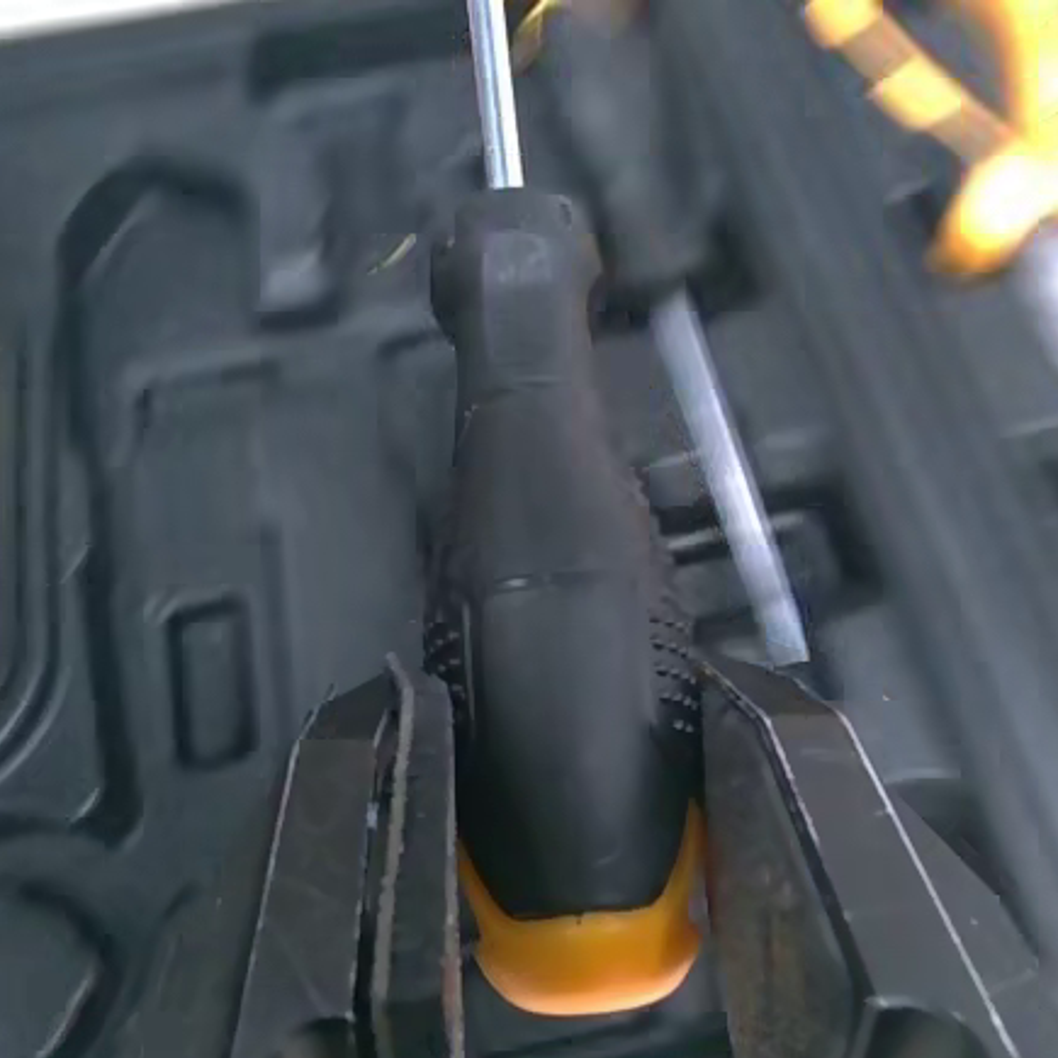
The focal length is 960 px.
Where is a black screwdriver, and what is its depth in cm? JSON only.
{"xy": [555, 660], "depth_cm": 8.6}
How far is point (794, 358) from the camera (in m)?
0.170
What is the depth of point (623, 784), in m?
0.084
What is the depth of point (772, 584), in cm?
15.7
